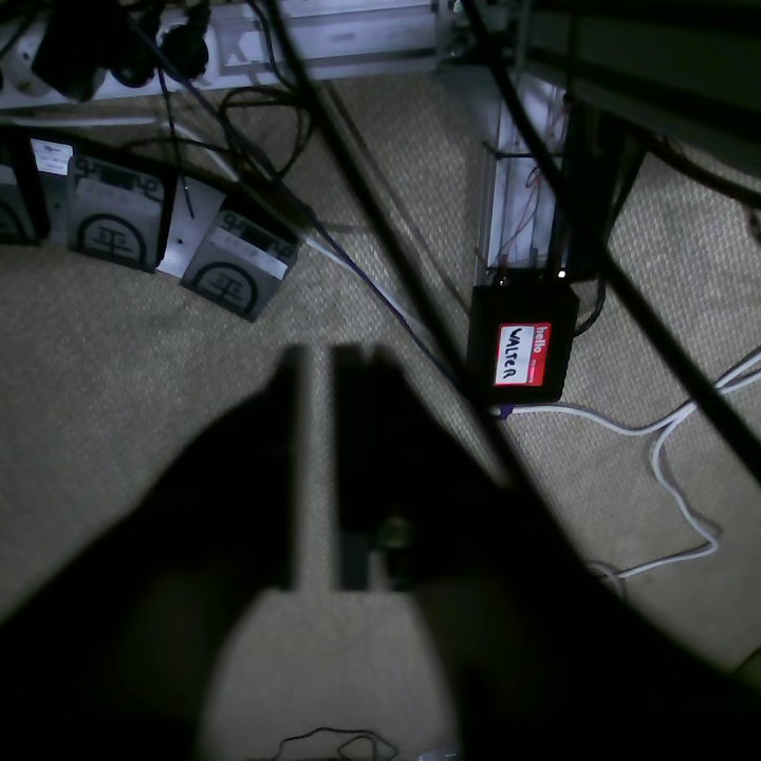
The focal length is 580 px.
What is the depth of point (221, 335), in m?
0.668
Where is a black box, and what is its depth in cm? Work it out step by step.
Location: (524, 340)
Edges: (468, 342), (571, 342)
Span in pixels = 571 - 468 = 103 px
Real span ~ 10.2 cm
Depth = focal length * real span / span in pixels = 580 * 10.2 / 103 = 57.4 cm
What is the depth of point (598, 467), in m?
0.847
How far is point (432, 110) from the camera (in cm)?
51.7
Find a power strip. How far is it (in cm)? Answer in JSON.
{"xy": [19, 75], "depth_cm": 42.0}
